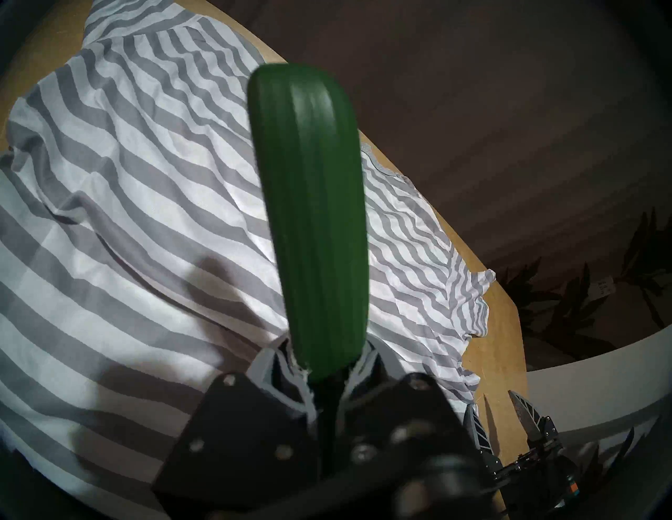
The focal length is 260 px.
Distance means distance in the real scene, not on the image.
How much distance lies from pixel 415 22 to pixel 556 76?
19.48 inches

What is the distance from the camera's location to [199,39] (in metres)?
0.24

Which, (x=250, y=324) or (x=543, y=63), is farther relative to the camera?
(x=543, y=63)

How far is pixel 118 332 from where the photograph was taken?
121 mm

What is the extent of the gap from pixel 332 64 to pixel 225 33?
0.69m

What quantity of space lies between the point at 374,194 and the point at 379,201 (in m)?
0.01

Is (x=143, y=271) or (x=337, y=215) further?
(x=143, y=271)

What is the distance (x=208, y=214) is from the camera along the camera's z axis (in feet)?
0.61

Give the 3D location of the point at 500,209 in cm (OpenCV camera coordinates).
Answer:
(74.1, -21.8, 105.5)

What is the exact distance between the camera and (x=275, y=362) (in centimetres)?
9.3

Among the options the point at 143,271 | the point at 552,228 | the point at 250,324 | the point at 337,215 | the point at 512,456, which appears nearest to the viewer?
the point at 337,215

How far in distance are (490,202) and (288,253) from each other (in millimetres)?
1227

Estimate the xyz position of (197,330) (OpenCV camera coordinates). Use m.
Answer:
(-0.085, 0.045, 0.154)

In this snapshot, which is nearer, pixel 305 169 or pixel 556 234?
pixel 305 169

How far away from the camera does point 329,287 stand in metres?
0.08

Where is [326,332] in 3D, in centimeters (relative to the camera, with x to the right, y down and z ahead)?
(-0.2, 2.4, 8.3)

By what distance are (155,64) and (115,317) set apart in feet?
0.75

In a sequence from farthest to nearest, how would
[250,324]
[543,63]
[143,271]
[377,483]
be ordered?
[543,63] → [250,324] → [143,271] → [377,483]

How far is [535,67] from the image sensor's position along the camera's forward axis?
636mm

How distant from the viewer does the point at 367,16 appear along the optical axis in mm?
674

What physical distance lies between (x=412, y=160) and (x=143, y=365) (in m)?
1.11

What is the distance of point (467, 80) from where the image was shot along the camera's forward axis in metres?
0.75

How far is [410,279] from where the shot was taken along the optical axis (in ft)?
1.08
